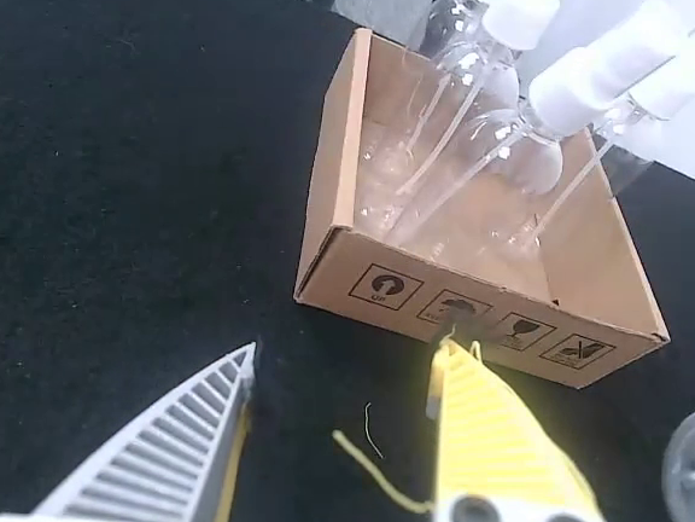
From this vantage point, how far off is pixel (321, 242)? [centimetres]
The range from the camera to pixel (321, 242) is 20.5 centimetres.
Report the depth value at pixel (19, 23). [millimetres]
From the viewpoint of this photo, pixel (19, 23) is 264 millimetres away.
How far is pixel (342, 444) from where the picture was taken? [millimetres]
Pixel (342, 444) has a depth from the camera of 206 millimetres.
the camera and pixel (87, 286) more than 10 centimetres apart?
Yes.
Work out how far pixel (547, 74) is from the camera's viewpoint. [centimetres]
The estimated depth of pixel (547, 74) from the camera is 18.2 centimetres.
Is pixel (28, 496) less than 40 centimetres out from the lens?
Yes.
